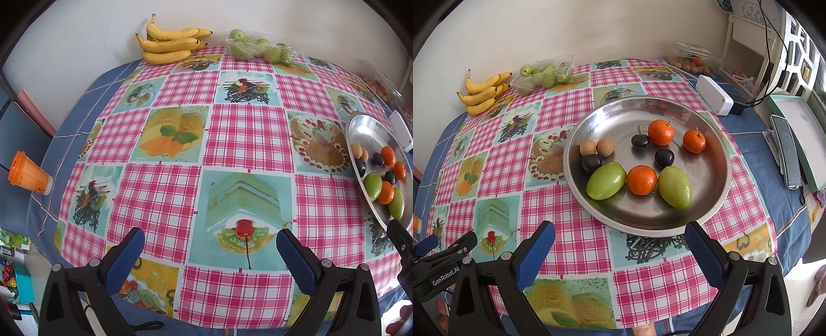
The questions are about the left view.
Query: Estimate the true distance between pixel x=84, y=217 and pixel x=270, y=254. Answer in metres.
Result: 0.288 metres
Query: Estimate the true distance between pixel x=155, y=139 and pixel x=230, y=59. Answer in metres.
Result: 0.302 metres
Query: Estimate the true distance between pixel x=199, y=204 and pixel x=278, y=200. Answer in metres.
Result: 0.097 metres
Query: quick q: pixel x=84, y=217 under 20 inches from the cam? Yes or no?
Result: yes
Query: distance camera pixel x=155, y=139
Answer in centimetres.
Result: 24.3 centimetres
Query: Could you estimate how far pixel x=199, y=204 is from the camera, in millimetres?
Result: 190 millimetres
